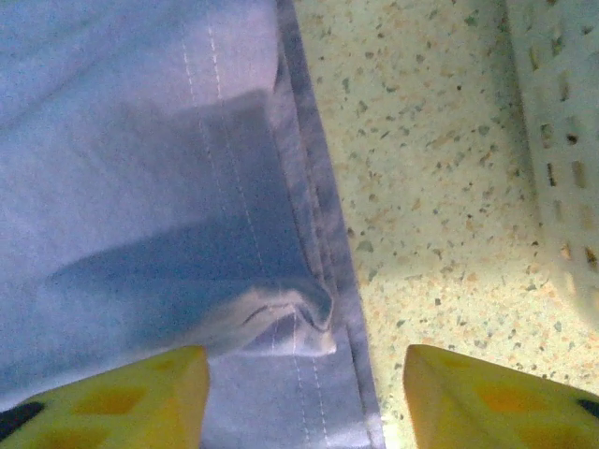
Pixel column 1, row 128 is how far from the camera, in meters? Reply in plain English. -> Pixel column 1, row 128 lies at roughly 0.114 m from the camera.
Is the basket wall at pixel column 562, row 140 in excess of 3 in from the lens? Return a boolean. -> True
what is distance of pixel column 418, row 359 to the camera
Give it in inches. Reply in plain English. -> In this image, the depth of pixel column 418, row 359 is roughly 3.3 in.
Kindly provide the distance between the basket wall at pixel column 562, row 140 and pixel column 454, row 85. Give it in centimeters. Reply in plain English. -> The 3D distance between the basket wall at pixel column 562, row 140 and pixel column 454, row 85 comes to 3.6 cm.
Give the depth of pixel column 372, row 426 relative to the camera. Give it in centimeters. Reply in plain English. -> From where the picture was taken, pixel column 372, row 426 is about 12.9 cm away.
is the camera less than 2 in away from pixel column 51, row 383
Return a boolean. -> False
